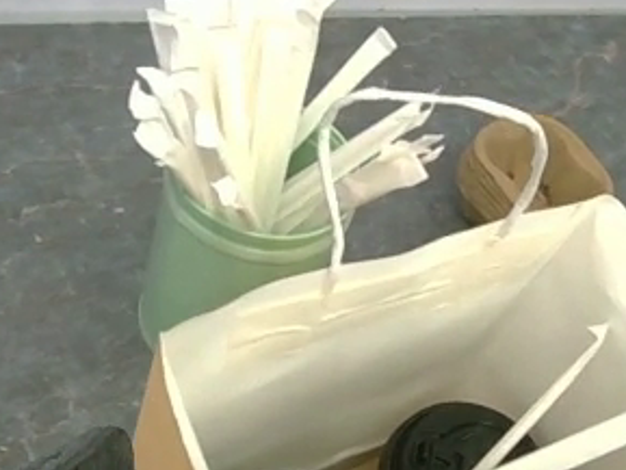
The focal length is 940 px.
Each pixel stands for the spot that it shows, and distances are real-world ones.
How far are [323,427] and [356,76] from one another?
0.640 feet

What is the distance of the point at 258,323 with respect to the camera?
34.0cm

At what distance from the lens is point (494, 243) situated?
37.9cm

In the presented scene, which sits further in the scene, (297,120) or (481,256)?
(297,120)

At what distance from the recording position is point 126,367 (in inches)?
23.58

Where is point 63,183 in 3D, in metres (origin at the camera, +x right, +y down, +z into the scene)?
(-0.170, -0.034, 0.677)

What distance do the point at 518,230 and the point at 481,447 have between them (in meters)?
0.132

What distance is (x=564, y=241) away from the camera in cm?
41.3

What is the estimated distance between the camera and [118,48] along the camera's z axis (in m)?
0.772

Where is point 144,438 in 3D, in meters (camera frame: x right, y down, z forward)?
(-0.060, 0.074, 0.341)

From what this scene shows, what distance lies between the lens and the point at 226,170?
46.9 centimetres

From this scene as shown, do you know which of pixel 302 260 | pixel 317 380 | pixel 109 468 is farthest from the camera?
pixel 302 260

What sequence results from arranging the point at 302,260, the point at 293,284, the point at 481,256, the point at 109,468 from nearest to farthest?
the point at 109,468 → the point at 293,284 → the point at 481,256 → the point at 302,260

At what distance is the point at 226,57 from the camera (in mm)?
481

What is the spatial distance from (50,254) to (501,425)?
1.078 ft

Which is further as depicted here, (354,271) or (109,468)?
(354,271)

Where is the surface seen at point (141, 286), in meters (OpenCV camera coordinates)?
(-0.112, 0.036, 0.639)

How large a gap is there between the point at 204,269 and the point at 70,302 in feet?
0.453

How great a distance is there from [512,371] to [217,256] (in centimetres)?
16.8

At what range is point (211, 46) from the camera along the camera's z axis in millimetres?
479

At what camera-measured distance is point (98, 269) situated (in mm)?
639

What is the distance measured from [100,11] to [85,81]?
82mm
